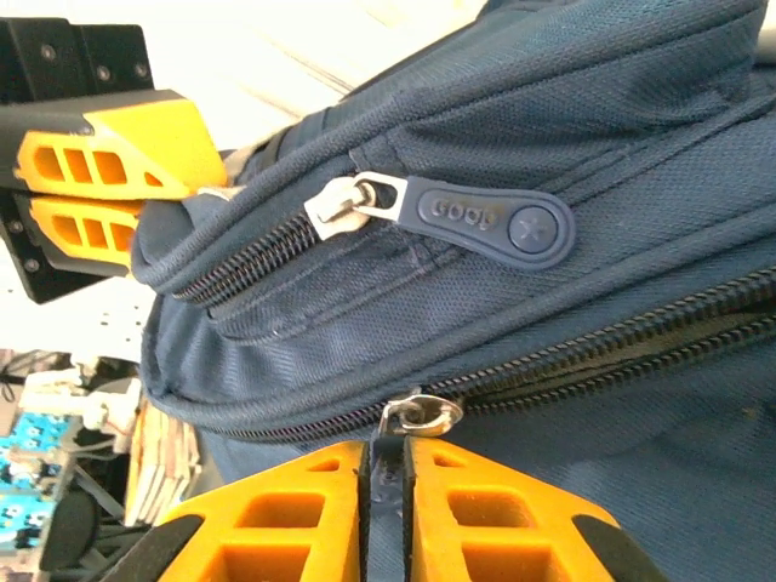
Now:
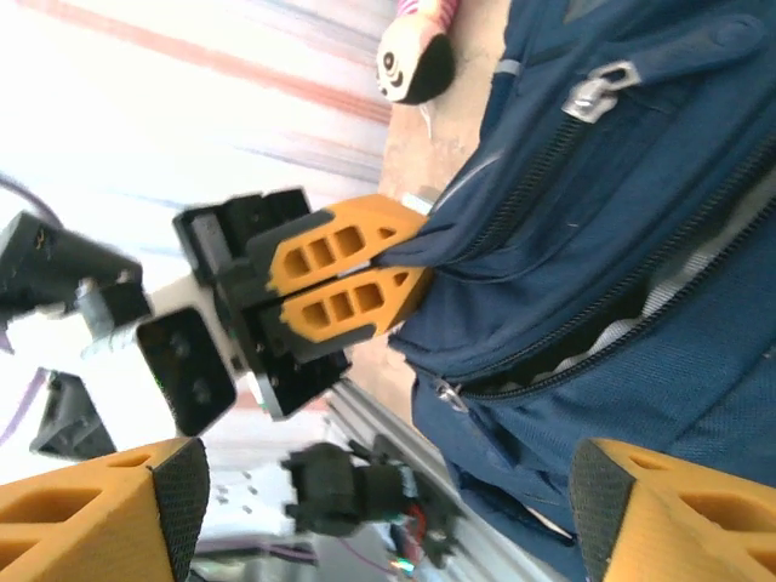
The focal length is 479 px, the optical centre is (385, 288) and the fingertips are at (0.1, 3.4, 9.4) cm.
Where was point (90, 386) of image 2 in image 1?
out of view
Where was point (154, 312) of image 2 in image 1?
out of view
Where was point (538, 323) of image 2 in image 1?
[262, 421]
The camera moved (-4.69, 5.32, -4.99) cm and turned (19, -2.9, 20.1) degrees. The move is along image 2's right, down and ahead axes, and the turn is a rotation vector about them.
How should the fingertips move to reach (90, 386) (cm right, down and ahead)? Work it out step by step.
In image 1: out of view, so can't triangulate
Estimated depth ≈ 15.1 cm
Right of the camera = (x - centre x) · depth / focal length = (90 - 385) · 15.1 / 479 = -9.3 cm
Down from the camera = (y - centre y) · depth / focal length = (386 - 288) · 15.1 / 479 = 3.1 cm
Offset = (right, down, depth) - fingertips = (-9.3, 3.1, 15.1) - (0.1, 3.4, 9.4) = (-9.4, -0.3, 5.7) cm
Between the fingers? no
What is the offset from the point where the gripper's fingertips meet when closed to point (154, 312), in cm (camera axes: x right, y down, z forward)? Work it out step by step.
In image 1: out of view, so can't triangulate
Estimated depth ≈ 16.7 cm
Right of the camera = (x - centre x) · depth / focal length = (154 - 385) · 16.7 / 479 = -8.1 cm
Down from the camera = (y - centre y) · depth / focal length = (312 - 288) · 16.7 / 479 = 0.8 cm
Offset = (right, down, depth) - fingertips = (-8.1, 0.8, 16.7) - (0.1, 3.4, 9.4) = (-8.2, -2.6, 7.3) cm
Between the fingers? no
